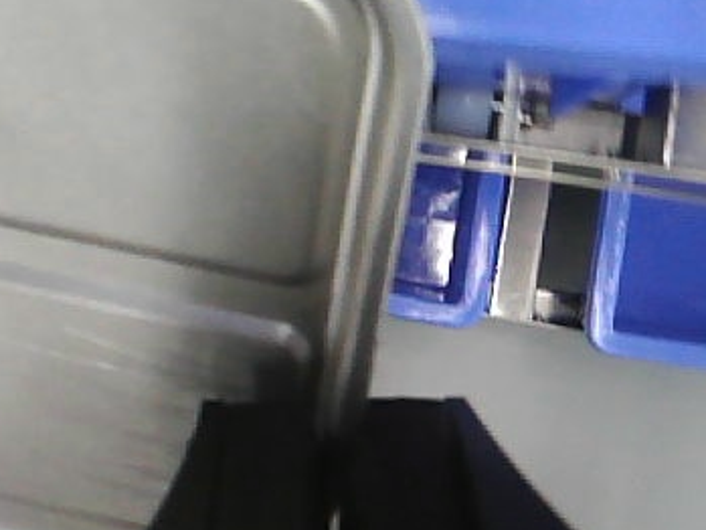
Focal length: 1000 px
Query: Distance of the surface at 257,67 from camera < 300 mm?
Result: Yes.
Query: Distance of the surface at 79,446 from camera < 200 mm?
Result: Yes.
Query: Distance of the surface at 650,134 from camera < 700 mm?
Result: Yes.
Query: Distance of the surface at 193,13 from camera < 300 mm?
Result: Yes.
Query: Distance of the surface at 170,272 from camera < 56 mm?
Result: No.
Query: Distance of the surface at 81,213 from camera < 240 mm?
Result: Yes.
